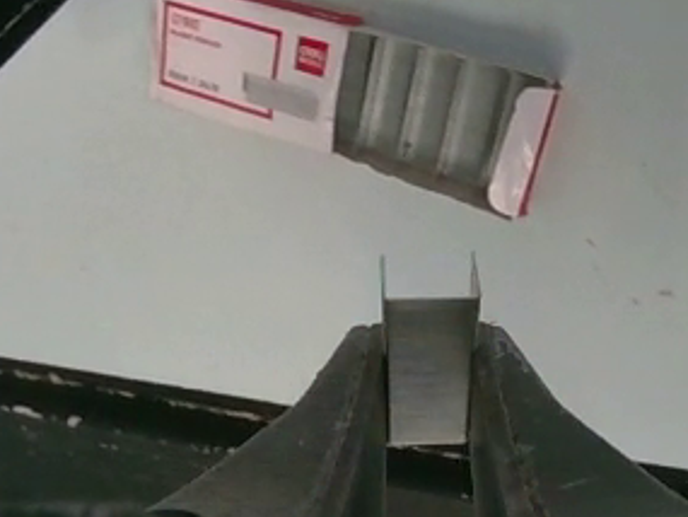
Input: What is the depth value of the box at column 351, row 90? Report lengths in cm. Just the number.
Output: 27.3
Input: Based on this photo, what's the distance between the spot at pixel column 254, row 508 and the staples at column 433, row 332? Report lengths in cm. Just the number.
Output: 6.7
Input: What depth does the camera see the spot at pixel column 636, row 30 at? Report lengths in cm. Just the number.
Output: 23.4
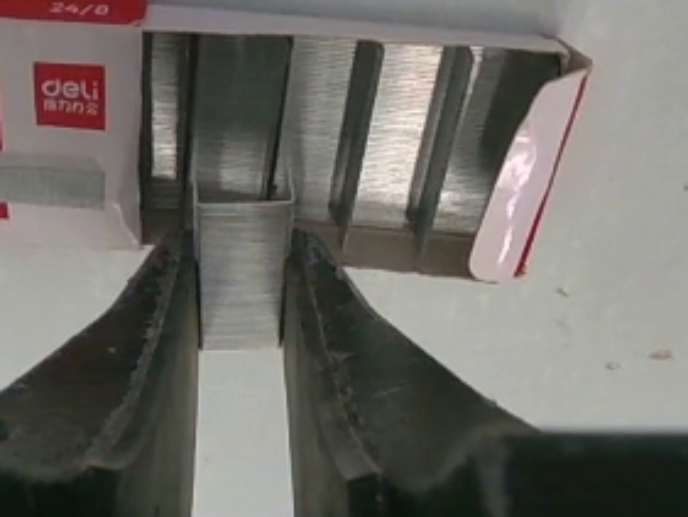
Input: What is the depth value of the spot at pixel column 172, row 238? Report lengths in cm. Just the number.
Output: 13.8
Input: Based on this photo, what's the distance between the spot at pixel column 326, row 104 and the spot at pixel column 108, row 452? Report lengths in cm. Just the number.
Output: 7.8
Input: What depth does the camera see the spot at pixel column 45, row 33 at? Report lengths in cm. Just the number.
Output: 12.3
